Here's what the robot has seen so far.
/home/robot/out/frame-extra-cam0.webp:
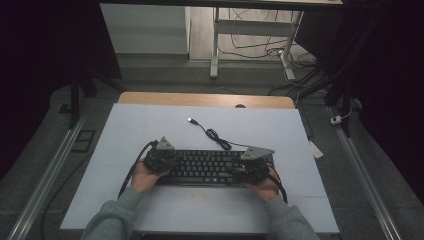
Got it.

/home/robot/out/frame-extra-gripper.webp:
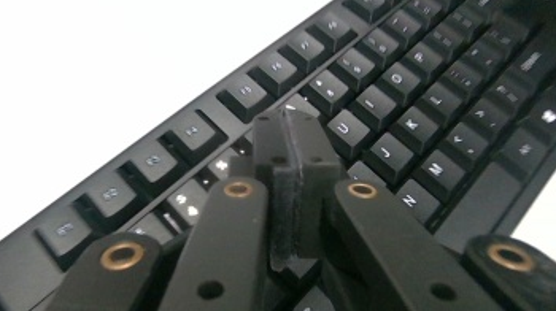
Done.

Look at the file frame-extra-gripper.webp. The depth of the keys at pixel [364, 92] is 15 cm.
